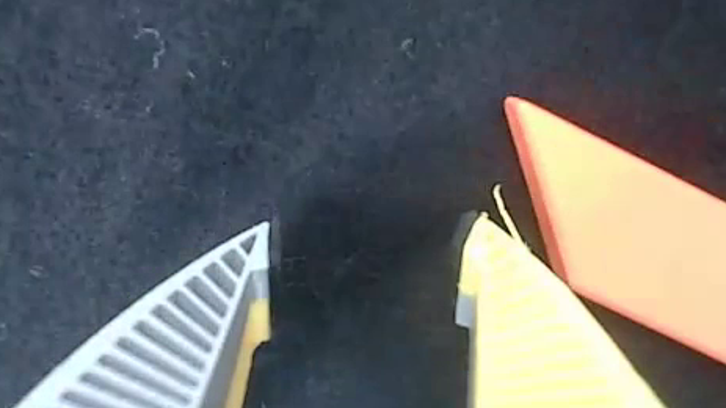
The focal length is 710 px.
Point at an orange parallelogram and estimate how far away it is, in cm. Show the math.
Position in the image: (653, 244)
Endpoints: (616, 312), (683, 180)
Span in pixels = √((683 − 616)² + (312 − 180)²) = 148 px
True span ≈ 2.6 cm
Depth = focal length × true span ÷ span in pixels = 710 × 2.6 ÷ 148 = 12.5 cm
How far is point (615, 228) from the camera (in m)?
0.122
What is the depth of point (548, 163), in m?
0.121
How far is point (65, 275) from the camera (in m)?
0.128
